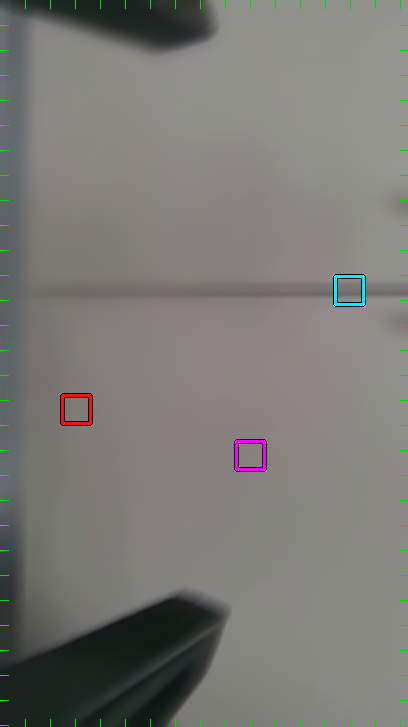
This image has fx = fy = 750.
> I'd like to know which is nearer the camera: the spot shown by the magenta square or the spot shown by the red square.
spot shown by the magenta square
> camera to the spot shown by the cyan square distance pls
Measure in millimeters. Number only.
535
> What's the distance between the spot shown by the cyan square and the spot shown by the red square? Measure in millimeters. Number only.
305
